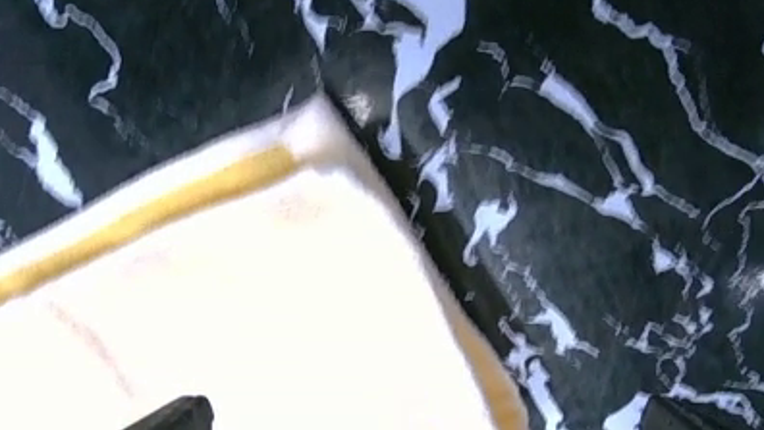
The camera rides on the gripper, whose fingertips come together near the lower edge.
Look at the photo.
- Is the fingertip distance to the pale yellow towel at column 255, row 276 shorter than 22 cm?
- Yes.
